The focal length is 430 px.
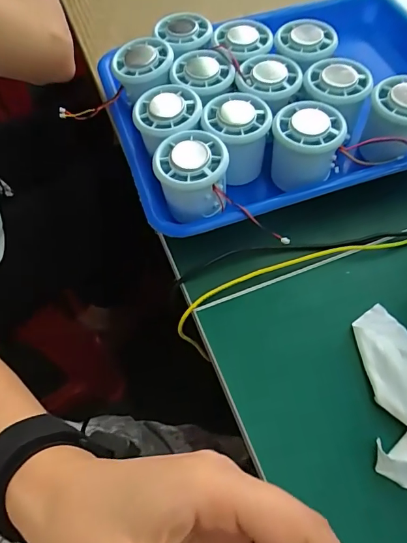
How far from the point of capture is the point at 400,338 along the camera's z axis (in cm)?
30.4

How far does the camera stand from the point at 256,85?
0.356m

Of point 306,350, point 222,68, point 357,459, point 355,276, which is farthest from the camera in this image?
point 222,68

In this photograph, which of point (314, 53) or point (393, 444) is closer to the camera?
point (393, 444)

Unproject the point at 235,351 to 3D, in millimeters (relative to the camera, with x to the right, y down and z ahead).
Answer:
(23, 58, 307)

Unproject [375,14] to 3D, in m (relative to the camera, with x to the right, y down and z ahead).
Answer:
(0.192, -0.287, 0.476)

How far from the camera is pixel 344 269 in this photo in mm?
335

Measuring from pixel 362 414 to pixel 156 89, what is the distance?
0.295 metres

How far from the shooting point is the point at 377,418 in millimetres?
278

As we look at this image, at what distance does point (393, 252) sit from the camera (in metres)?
0.343

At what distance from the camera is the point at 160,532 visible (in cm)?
14.6

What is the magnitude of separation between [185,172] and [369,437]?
0.218 meters

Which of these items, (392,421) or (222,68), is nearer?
(392,421)

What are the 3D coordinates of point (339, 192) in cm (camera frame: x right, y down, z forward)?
(11.9, -6.9, 37.1)

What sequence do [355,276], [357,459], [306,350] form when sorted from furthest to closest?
[355,276], [306,350], [357,459]

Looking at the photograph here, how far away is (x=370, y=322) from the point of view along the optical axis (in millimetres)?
312

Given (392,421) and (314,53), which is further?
(314,53)

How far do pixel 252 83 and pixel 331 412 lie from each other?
0.265 metres

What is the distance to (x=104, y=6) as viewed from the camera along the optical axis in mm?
548

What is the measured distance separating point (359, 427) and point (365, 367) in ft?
0.132

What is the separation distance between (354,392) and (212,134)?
21.5cm

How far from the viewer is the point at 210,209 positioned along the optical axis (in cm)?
34.0

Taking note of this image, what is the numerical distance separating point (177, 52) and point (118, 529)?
0.371 m
